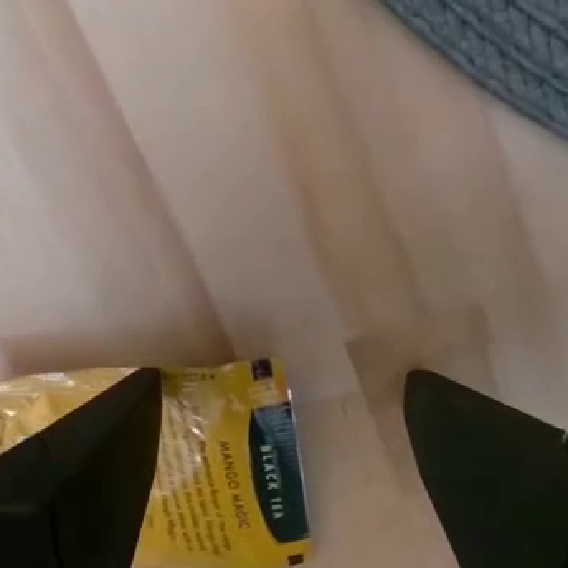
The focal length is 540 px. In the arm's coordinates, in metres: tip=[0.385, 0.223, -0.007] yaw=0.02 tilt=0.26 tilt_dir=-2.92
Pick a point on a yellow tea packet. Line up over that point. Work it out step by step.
Yellow tea packet: pixel (203, 471)
Going straight down, the gripper lands at: (288, 395)
Error right in the image ≈ -0.017 m
Error up in the image ≈ -0.021 m
Image right, in the arm's axes = (cos(yaw), sin(yaw)) = (cos(0.02), sin(0.02)) = (1.000, 0.020)
Image up, in the arm's axes = (-sin(yaw), cos(yaw)) = (-0.020, 1.000)
Move = error right × image right + error up × image up = -0.017 × (1.000, 0.020) + (-0.021) × (-0.020, 1.000) = (-0.017, -0.021) m
New position = tip + move = (0.385, 0.223) + (-0.017, -0.021) = (0.368, 0.202) m
Distance to move = √((-0.017)² + (-0.021)²) = 0.027 m
Lined up to begin with (within 0.02 m)? 0.027 ≥ 0.02, so no
